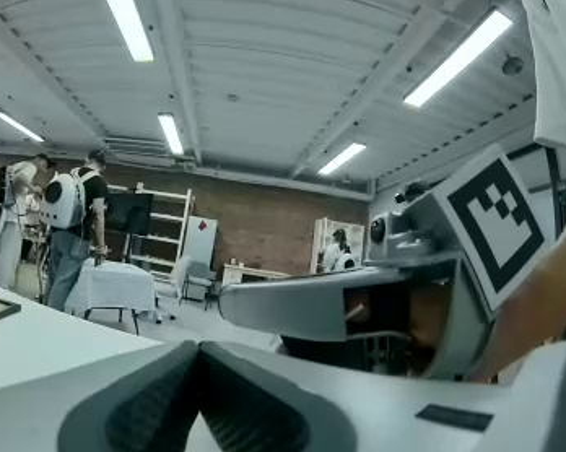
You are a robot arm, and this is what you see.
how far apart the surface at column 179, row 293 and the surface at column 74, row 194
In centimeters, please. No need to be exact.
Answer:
168 centimeters.
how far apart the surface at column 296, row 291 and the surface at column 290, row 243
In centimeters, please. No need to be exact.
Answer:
465 centimeters.
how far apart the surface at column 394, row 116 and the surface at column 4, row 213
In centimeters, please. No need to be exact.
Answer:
440 centimeters.
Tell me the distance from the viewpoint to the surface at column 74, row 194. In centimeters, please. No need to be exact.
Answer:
131 centimeters.
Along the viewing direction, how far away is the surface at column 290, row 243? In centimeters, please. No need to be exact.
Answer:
476 centimeters.
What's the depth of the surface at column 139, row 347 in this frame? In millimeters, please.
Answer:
387 millimeters.
